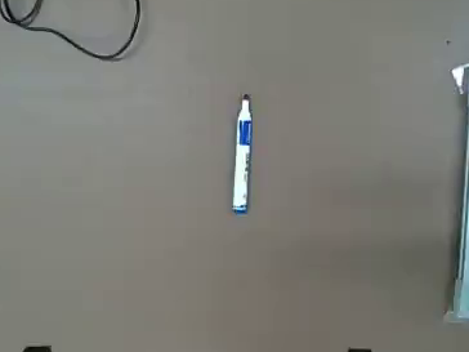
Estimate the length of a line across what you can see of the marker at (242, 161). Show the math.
Physical size ≈ 13.6 cm
Opposite edges: (239, 213), (246, 96)
Apparent size = sqrt((246 - 239)^2 + (213 - 96)^2) = 117 px
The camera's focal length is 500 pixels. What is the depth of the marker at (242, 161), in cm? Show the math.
Depth = focal length * physical size / apparent size = 500 * 13.6 / 117 = 58.1 cm
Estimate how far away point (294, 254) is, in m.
0.60
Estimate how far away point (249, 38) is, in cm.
57.1
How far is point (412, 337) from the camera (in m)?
0.61
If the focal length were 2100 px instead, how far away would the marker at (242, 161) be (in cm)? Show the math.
Depth = focal length * physical size / apparent size = 2100 * 13.6 / 117 = 244.1 cm
